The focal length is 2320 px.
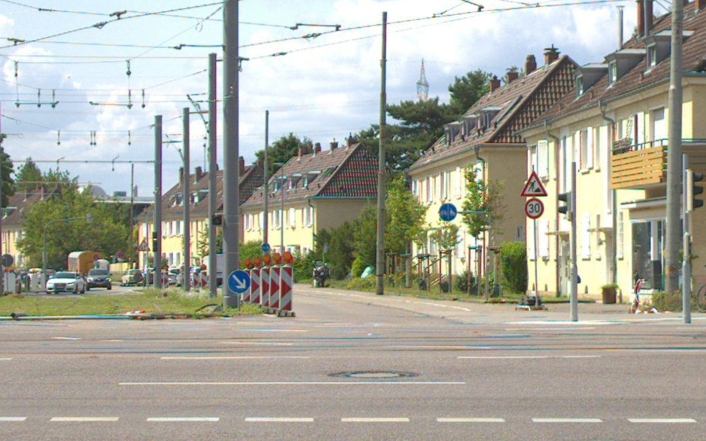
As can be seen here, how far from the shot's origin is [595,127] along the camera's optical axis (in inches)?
3141

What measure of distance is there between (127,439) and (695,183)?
43.2 metres

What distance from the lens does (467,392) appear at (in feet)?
62.9

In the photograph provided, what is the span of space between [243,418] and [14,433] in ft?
6.37

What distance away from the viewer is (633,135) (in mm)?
74208

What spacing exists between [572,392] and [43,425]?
4.74 m

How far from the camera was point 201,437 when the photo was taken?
15771 mm

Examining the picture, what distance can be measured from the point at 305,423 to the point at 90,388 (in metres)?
3.37

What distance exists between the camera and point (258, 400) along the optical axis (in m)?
18.5

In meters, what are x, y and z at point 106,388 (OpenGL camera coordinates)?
(-2.09, -1.41, -19.66)

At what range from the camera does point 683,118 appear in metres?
66.4

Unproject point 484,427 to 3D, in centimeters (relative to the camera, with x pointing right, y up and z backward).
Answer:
(94, -147, -1658)

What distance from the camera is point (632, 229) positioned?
242 ft

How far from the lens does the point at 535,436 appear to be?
16.0 m

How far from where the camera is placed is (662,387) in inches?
781

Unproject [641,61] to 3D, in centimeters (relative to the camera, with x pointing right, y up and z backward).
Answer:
(966, 527, -7743)
